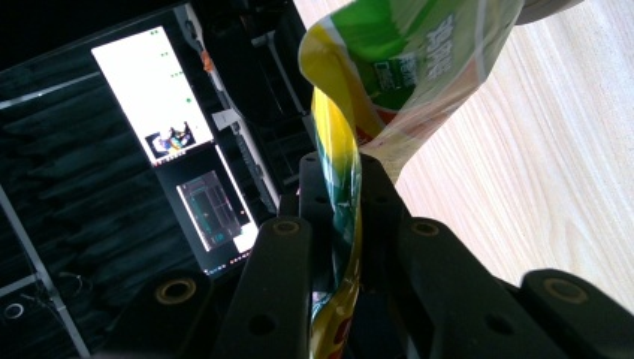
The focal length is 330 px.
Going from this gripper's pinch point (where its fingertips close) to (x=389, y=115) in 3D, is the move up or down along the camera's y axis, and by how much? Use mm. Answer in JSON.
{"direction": "up", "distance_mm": 21}

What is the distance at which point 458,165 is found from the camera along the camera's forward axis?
0.376 m

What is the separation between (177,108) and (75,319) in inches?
64.49

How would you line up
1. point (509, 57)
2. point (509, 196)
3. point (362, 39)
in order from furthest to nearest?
1. point (509, 196)
2. point (509, 57)
3. point (362, 39)

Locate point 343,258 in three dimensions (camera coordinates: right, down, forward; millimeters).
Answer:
(7, 20, 81)

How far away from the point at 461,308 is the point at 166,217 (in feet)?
8.021

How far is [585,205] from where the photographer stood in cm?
25.4

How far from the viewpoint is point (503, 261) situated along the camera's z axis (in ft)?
1.240

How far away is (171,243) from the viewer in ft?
7.389

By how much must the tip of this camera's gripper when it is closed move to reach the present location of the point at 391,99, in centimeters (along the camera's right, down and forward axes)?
(1.1, -2.5, -1.9)

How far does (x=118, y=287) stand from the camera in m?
2.210

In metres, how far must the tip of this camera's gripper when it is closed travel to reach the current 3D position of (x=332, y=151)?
0.028

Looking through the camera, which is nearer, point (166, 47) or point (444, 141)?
point (444, 141)

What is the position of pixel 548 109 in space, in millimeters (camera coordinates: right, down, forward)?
(178, -54, 248)

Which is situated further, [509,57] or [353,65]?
[509,57]

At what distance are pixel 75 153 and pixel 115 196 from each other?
0.386m

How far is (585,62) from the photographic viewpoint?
21.1 cm

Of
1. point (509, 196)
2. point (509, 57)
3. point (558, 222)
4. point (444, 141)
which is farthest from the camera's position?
point (444, 141)

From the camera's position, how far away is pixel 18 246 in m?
2.075

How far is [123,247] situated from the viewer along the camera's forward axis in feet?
7.250

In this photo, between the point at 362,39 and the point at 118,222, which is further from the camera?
the point at 118,222

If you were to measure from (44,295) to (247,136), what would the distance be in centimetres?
183.8

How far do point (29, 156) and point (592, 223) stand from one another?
2818mm

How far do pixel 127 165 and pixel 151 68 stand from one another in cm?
83.1

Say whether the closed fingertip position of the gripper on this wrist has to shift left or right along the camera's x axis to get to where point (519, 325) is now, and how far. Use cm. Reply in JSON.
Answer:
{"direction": "right", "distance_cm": 2.2}

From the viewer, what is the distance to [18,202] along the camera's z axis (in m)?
2.105

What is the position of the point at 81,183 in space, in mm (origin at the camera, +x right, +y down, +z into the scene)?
(-1583, 23, 2167)
